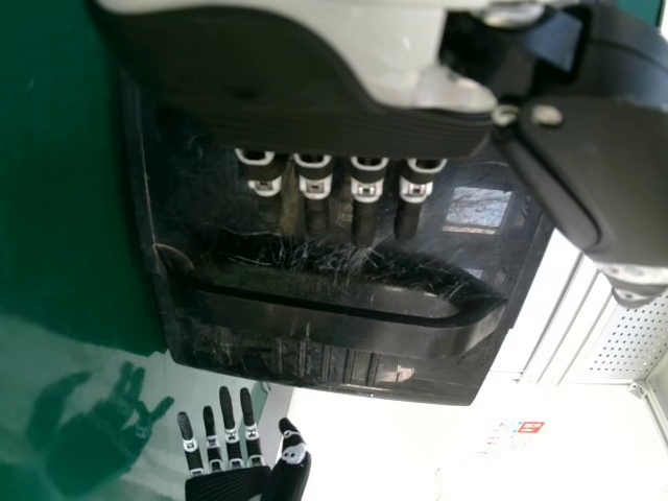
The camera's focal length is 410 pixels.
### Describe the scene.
A black and white robot hand is in front of a glossy, scratched black object with a wide curved bar across it. A second robot hand is visible near the bottom, with a shiny green surface on the left and a bright white area on the lower right.

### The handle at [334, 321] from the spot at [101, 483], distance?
approximately 18.6 cm

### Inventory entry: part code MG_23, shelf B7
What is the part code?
MG_23

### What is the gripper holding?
The gripper doesn't appear to be holding anything.

